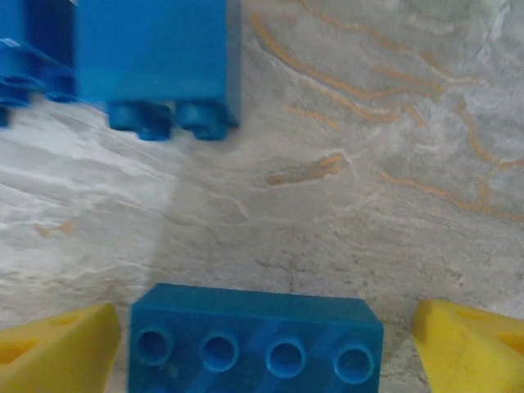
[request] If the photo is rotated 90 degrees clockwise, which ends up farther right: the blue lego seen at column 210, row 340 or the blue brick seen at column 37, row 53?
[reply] the blue brick
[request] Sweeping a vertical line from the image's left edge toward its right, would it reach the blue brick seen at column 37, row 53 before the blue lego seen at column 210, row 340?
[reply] yes
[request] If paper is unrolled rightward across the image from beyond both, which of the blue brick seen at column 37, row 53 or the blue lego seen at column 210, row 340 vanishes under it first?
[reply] the blue brick
